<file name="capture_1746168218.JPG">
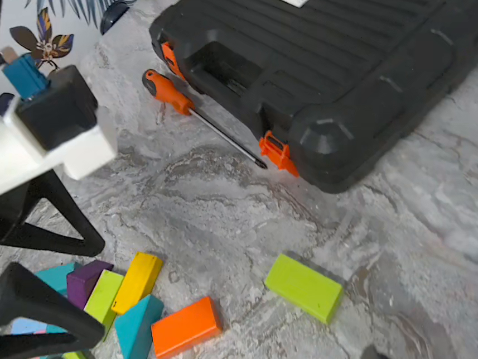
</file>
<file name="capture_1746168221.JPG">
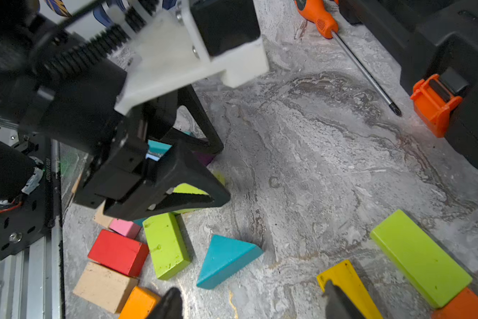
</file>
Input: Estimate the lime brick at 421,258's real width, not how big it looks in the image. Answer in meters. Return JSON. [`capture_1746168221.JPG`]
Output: {"estimate_m": 0.033}
